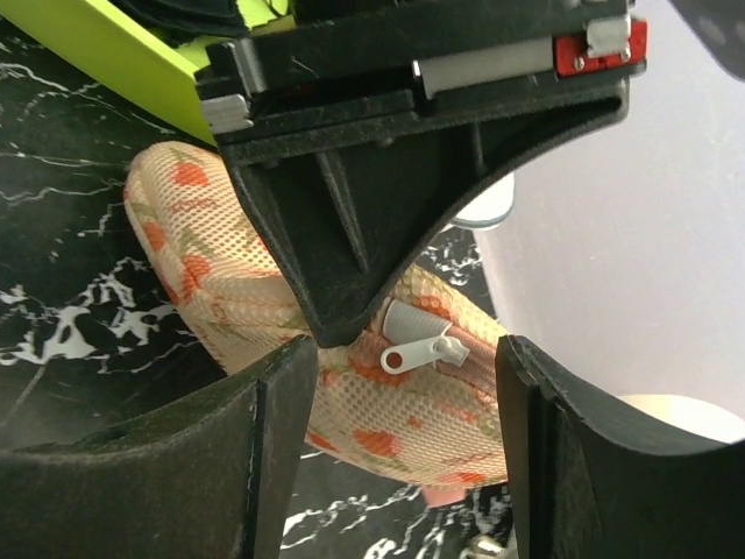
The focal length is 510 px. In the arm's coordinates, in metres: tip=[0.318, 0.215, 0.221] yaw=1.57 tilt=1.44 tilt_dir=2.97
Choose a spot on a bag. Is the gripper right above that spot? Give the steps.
Bag: at (405, 419)
Where the gripper would land: (96, 430)
Offset right in the picture ≈ 0.038 m
Offset up in the picture ≈ -0.012 m (measured in the arm's xy plane; from this camera angle, the point appears above the landing spot)
Picture right, in the arm's axes = (cos(yaw), sin(yaw)) = (cos(1.57), sin(1.57)) = (0.001, 1.000)
Picture up, in the arm's axes = (-sin(yaw), cos(yaw)) = (-1.000, 0.001)
Move = offset right × picture right + offset up × picture up = 0.038 × (0.001, 1.000) + (-0.012) × (-1.000, 0.001) = (0.012, 0.038) m
Goal = tip + move = (0.318, 0.215) + (0.012, 0.038) = (0.330, 0.253) m
Length of the move = √(0.012² + 0.038²) = 0.040 m
Lined up (within 0.02 m)? 0.040 ≥ 0.02, so no
